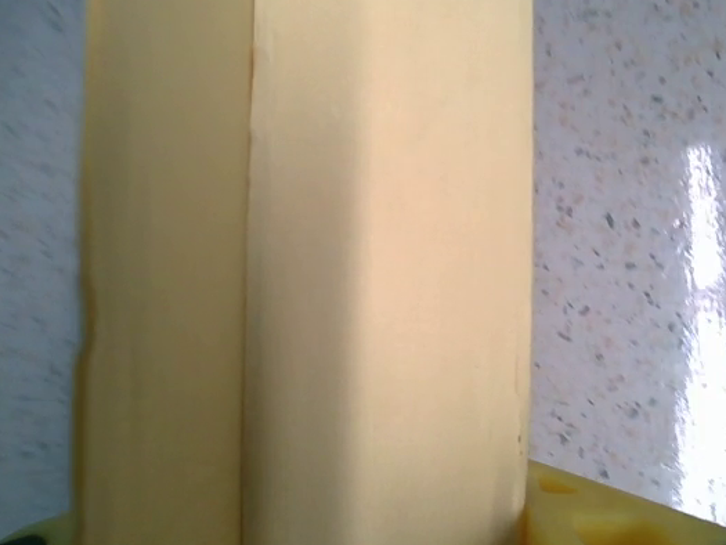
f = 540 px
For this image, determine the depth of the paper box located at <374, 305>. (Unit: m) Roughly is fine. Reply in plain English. The paper box located at <374, 305> appears at a camera distance of 0.06 m.
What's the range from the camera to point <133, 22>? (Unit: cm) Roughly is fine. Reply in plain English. From the lens, point <133, 22> is about 6 cm away.
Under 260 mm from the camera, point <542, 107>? Yep.
